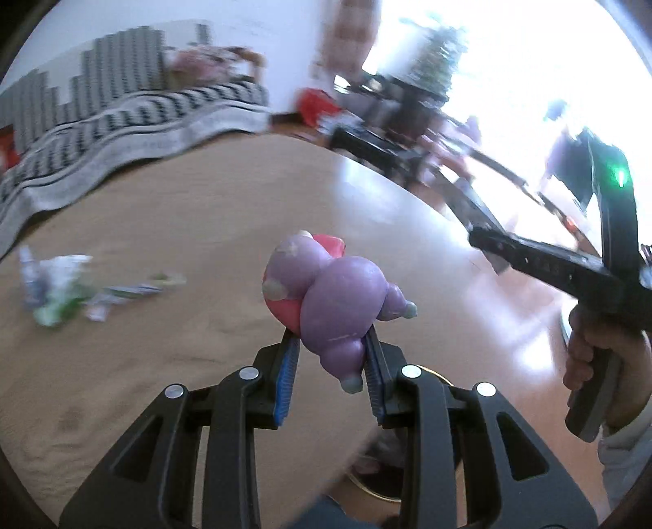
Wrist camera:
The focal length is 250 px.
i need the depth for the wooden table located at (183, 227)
roughly 271 mm
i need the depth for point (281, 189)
roughly 360 mm
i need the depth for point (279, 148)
roughly 471 mm
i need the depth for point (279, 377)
roughly 77 mm
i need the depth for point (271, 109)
roughly 1774 mm
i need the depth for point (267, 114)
roughly 981 mm
